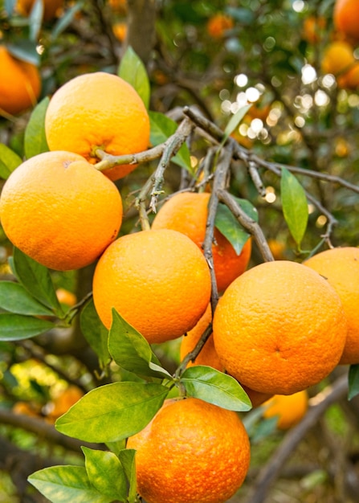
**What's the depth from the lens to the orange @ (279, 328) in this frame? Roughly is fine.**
46 cm

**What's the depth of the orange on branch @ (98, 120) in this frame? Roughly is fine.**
52 cm

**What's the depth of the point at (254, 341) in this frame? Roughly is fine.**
47 cm

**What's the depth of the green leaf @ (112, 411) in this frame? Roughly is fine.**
46 cm

